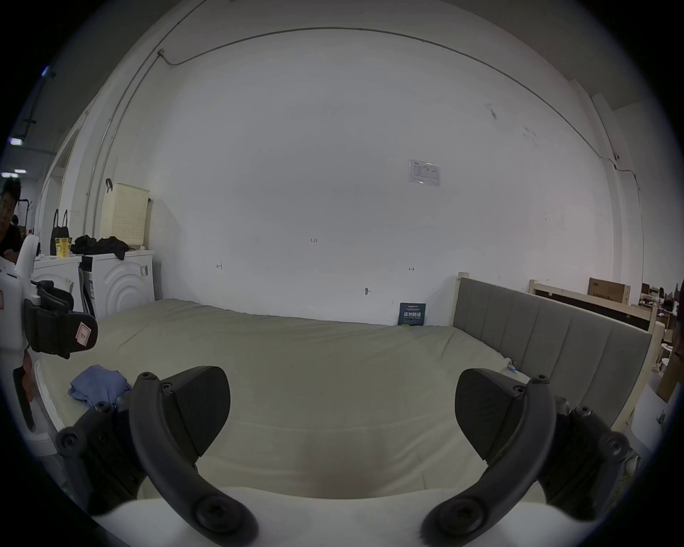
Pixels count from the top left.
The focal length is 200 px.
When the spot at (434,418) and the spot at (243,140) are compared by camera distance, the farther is the spot at (243,140).
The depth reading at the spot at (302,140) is 112 centimeters.
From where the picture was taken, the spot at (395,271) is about 121 centimeters away.
